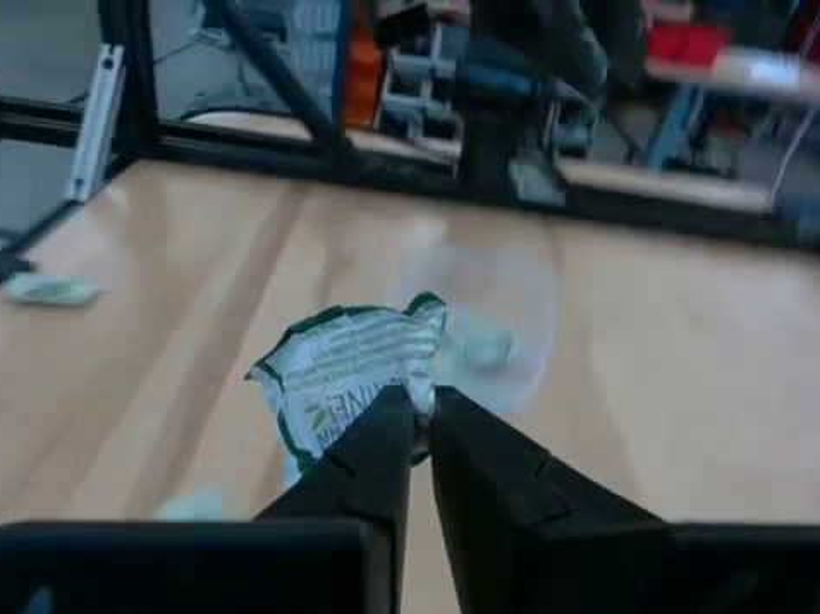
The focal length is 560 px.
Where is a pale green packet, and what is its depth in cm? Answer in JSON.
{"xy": [356, 349], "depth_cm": 11.4}
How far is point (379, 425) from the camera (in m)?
0.09
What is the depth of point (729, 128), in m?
3.75
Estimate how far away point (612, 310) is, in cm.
43.8
